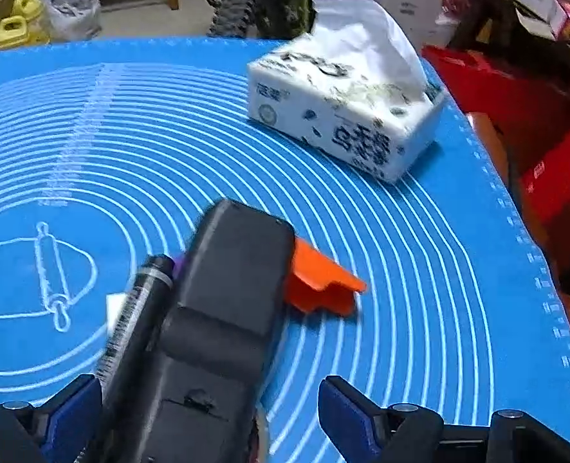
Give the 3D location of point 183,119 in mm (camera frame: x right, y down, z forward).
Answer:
(-81, -93, 381)

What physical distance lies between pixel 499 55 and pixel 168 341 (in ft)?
3.81

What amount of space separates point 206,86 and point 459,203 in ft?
0.79

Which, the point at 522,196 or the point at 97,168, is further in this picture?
the point at 522,196

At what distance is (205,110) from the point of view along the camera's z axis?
39.3cm

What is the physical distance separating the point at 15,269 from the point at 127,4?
6.537 feet

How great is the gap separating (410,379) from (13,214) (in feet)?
0.89

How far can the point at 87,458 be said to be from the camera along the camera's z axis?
5.57 inches

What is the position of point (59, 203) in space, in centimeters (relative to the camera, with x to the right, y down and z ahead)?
(-15.1, -2.1, 29.9)

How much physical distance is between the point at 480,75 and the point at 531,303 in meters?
0.74

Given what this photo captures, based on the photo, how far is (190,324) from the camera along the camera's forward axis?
0.600 ft

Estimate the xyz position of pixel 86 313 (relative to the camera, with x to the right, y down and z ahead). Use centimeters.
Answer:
(-10.7, 4.4, 24.1)

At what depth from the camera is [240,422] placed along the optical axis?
166mm

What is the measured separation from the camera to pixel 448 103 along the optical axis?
1.460 feet

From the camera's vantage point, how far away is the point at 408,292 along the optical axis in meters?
0.27

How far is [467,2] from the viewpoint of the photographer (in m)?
1.07

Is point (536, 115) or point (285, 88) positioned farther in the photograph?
point (536, 115)

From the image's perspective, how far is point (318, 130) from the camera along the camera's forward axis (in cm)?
34.8

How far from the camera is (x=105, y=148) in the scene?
34.7 cm

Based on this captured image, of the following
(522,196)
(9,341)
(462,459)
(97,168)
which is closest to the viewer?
(462,459)

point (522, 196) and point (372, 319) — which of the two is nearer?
point (372, 319)

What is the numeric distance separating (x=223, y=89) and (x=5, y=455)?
395 millimetres

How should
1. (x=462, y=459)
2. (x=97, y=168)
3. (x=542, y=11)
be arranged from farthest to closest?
(x=542, y=11)
(x=97, y=168)
(x=462, y=459)
